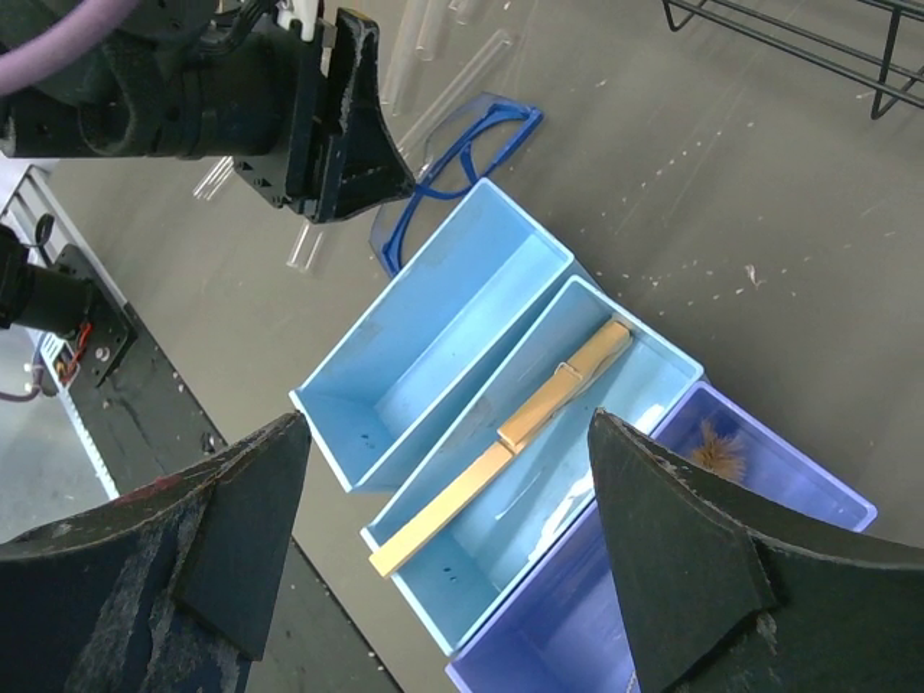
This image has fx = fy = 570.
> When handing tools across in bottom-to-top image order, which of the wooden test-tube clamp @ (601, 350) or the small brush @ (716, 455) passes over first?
the small brush
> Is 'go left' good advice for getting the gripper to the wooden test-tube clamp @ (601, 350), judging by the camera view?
no
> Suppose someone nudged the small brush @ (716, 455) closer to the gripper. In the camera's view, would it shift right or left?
left
